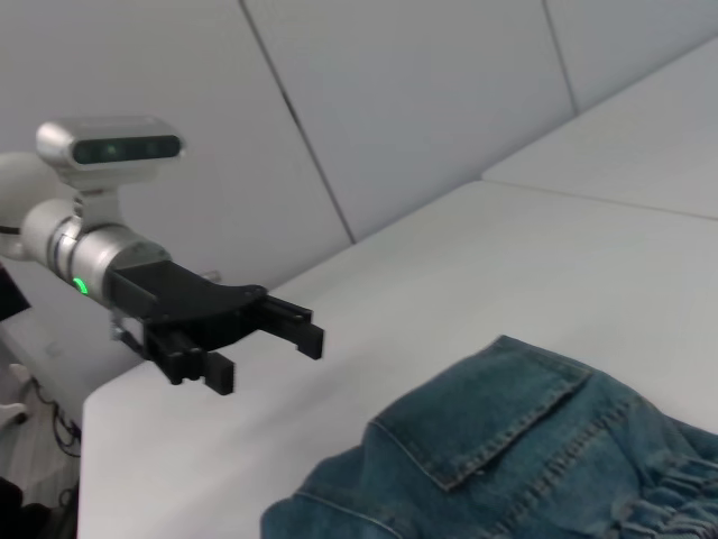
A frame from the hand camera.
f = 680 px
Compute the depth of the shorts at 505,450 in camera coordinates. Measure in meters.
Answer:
Its depth is about 0.404 m.
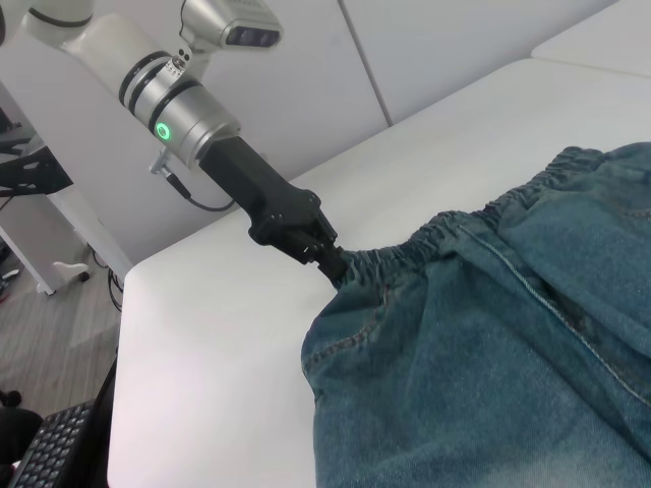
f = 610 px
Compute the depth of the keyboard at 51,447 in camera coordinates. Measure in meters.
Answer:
Its depth is about 0.777 m.
